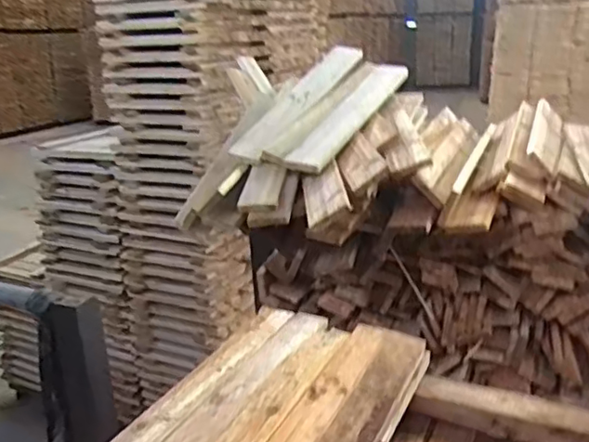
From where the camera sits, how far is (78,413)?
3.375 feet

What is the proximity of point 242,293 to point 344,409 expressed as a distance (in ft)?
6.881

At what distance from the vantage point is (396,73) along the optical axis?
1451 millimetres

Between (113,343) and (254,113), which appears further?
(113,343)

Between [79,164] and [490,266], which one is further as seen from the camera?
[79,164]

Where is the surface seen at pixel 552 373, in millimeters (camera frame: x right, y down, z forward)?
(531, 315, 1270)

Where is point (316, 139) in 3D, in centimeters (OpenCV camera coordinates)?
(4.2, -15.6, 118.2)

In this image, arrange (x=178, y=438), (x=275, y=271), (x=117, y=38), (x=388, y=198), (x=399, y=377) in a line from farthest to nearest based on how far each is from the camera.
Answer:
(x=117, y=38) > (x=275, y=271) > (x=388, y=198) > (x=399, y=377) > (x=178, y=438)

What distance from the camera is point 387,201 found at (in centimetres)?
122.6

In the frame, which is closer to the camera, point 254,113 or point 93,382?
point 93,382

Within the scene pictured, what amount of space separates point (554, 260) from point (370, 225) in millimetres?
355

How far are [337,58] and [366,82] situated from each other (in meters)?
0.133

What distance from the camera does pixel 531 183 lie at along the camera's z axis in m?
1.122

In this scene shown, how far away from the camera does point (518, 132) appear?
4.256 ft

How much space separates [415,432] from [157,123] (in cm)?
191.6

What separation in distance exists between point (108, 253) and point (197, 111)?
0.874 metres

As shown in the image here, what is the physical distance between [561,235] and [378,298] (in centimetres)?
41.9

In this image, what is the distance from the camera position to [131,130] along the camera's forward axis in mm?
2330

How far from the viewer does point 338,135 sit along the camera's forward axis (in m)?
1.196

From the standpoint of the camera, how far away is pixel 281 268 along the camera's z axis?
1.453 metres

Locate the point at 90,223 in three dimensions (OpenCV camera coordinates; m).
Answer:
(-0.908, 0.010, 2.745)

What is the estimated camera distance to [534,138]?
123.9cm

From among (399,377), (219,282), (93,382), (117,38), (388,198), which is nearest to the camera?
(399,377)
